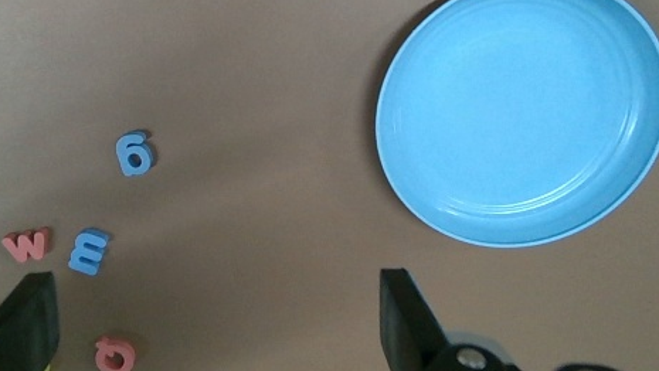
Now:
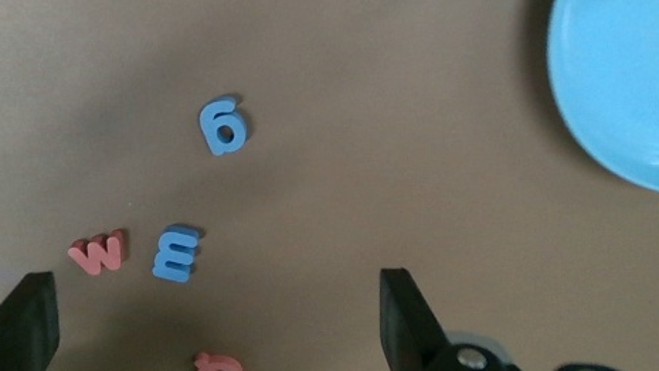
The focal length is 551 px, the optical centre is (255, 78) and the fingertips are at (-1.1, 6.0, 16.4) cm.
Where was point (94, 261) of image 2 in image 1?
[22, 250]
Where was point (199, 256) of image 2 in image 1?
[107, 256]
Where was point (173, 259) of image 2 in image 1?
[86, 256]
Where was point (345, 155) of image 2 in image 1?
[226, 187]
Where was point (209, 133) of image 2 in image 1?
[122, 158]
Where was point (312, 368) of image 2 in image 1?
[191, 358]
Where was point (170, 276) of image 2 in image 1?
[82, 269]
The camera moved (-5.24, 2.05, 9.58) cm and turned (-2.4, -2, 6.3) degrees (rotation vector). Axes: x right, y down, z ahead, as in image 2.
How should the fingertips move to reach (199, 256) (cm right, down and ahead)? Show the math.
In image 1: (107, 256)
Lens distortion: small
Corrected for the turn = (107, 256) rotated by (2.4, 2, -6.3) degrees = (148, 243)
Disparity in x = 148 - 199 = -51 px
Pixels from centre = 148 - 255 = -107 px
Depth = (focal length · move right - pixels from centre · move ahead) / disparity = (551 · (-5.24) - (-107) · 9.58) / (-51) = (-2887.24 - (-1025.06)) / (-51) = -1862.18 / (-51) = 36.5 cm
Right of the camera = (x - centre x) · depth / focal length = (199 - 255) · 36.5 / 551 = -3.7 cm
Down from the camera = (y - centre y) · depth / focal length = (256 - 78) · 36.5 / 551 = 11.8 cm
From the fingertips = (right, down, depth) - fingertips = (-3.7, 11.8, 36.5) - (-1.1, 6.0, 16.4) = (-2.6, 5.8, 20.1) cm
Between the fingers? no
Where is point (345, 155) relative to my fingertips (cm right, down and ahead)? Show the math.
In image 1: (226, 187)
Lens distortion: small
Corrected for the turn = (226, 187) rotated by (2.4, 2, -6.3) degrees = (256, 165)
Disparity in x = 256 - 345 = -89 px
Pixels from centre = 256 - 255 = 1 px
Depth = (focal length · move right - pixels from centre · move ahead) / disparity = (551 · (-5.24) - 1 · 9.58) / (-89) = (-2887.24 - 9.58) / (-89) = -2896.82 / (-89) = 32.5 cm
Right of the camera = (x - centre x) · depth / focal length = (345 - 255) · 32.5 / 551 = 5.3 cm
Down from the camera = (y - centre y) · depth / focal length = (155 - 78) · 32.5 / 551 = 4.5 cm
From the fingertips = (right, down, depth) - fingertips = (5.3, 4.5, 32.5) - (-1.1, 6.0, 16.4) = (6.4, -1.5, 16.1) cm
Between the fingers? no
